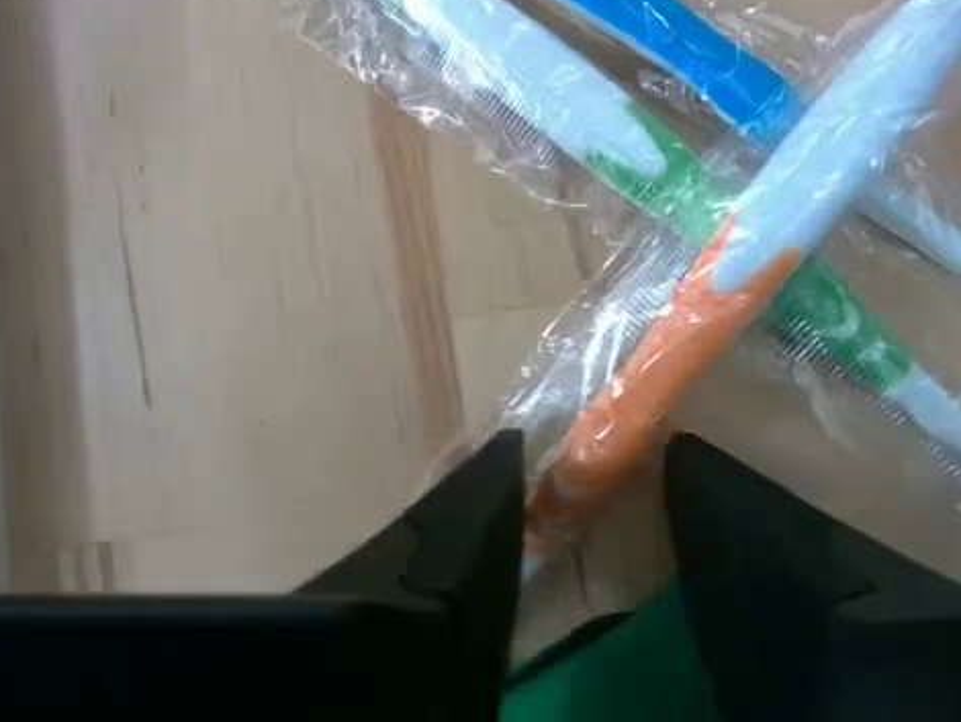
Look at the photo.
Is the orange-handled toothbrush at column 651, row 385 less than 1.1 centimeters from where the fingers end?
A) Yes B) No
B

